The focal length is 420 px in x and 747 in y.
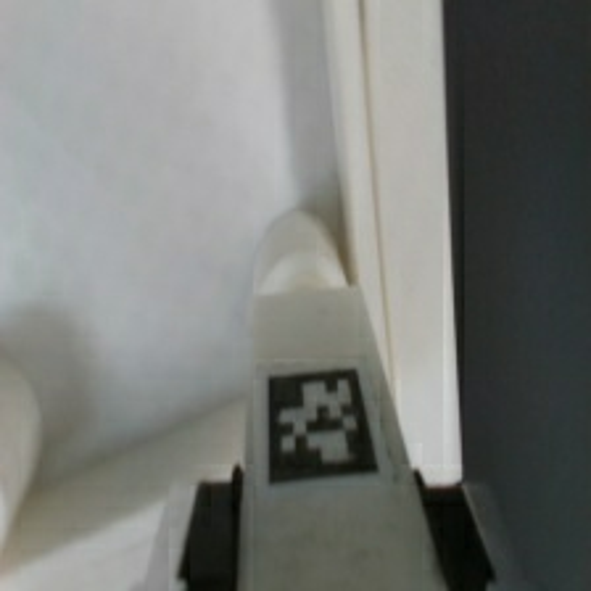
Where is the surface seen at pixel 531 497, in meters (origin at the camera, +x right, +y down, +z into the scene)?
(0.104, 0.052, 0.187)

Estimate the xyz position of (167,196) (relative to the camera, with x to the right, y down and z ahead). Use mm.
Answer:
(-46, -18, 144)

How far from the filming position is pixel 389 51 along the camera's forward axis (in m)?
0.115

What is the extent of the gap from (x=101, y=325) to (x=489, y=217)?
0.145 meters

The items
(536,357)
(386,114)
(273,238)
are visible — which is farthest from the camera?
(536,357)

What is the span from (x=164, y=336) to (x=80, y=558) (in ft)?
0.162

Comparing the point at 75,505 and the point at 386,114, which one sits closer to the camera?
the point at 386,114

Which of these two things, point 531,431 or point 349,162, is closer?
point 349,162

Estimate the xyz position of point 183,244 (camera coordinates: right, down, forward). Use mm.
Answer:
(-41, -9, 148)

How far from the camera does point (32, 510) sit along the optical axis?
0.153 metres

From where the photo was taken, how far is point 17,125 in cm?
13.5

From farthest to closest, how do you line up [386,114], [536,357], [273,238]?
[536,357] > [273,238] > [386,114]

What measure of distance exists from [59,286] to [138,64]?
5.3cm

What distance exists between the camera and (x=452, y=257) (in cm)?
16.0

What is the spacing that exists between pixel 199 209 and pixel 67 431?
0.070m

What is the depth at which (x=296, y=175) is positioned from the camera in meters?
0.146

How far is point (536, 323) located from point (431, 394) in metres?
0.061

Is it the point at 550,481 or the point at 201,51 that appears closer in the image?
the point at 201,51

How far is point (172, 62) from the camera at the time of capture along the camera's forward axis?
0.135 metres

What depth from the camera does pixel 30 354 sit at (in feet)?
0.494

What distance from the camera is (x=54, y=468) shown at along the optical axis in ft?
0.525

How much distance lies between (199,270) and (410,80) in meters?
0.080

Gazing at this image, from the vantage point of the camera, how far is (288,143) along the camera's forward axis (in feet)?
0.472
